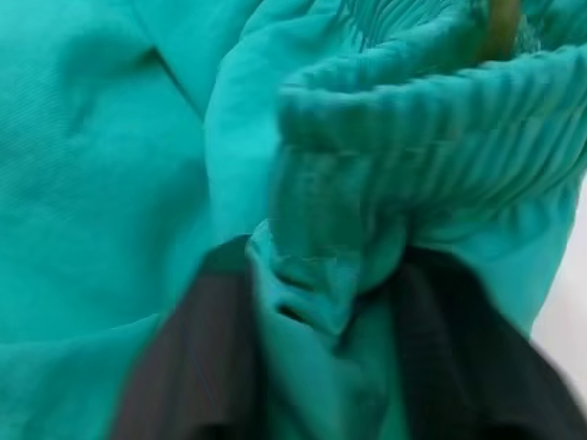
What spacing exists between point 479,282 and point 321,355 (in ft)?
0.07

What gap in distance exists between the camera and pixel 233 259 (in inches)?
2.92

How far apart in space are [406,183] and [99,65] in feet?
0.26

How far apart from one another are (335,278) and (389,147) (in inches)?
0.75

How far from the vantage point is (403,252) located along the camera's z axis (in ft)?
0.25

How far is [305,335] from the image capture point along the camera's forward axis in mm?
71

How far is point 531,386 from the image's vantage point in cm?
6.7

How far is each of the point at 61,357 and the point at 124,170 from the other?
0.126ft

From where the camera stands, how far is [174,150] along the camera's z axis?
0.381ft

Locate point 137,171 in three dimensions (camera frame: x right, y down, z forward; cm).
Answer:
(-3.1, -1.0, 11.1)

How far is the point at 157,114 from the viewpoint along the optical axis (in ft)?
0.39

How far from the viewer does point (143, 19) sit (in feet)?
0.41

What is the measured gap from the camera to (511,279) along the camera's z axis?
0.09 meters

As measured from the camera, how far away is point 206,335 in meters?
0.06

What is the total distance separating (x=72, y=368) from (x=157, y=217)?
0.03 metres

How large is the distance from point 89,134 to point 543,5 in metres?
0.08

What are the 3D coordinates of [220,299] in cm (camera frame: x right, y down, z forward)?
(-0.9, 0.9, 6.7)

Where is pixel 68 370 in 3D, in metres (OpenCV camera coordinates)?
(-0.036, 0.024, 0.089)

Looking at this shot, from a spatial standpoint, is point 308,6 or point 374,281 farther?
point 308,6

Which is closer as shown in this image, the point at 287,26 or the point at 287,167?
the point at 287,167

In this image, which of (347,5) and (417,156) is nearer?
(417,156)
